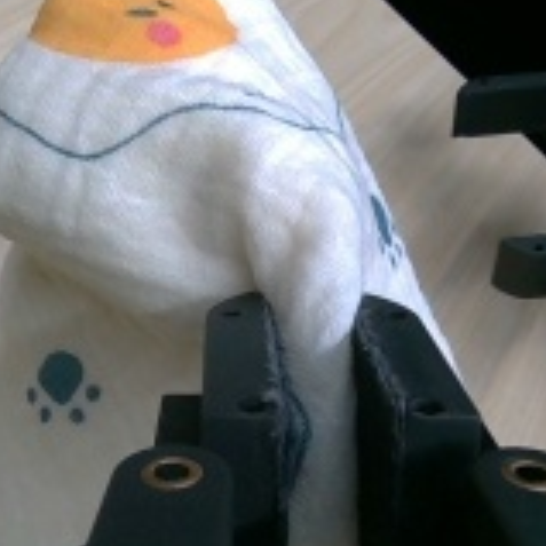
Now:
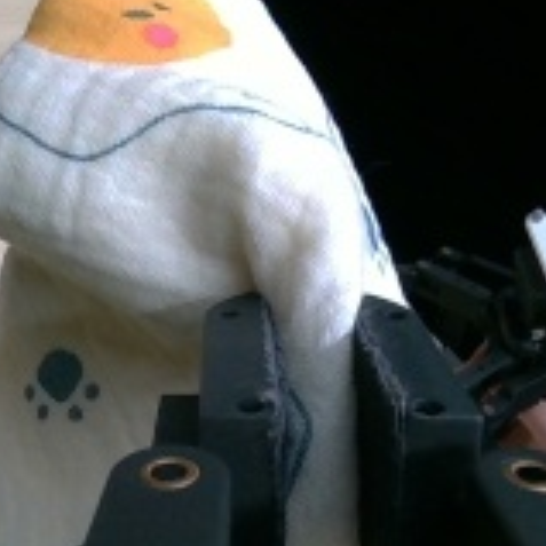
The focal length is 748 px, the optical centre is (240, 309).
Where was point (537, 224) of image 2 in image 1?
out of view
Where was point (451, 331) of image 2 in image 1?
out of view
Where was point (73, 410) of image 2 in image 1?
moved
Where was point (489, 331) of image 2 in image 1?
out of view
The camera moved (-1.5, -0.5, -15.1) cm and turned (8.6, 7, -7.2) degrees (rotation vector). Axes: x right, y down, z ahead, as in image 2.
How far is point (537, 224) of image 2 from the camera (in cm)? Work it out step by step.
Match in image 1: out of view, so can't triangulate
Depth by eye ~ 40.4 cm
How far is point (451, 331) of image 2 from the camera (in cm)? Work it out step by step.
Match in image 1: out of view, so can't triangulate
Depth by eye ~ 44.4 cm
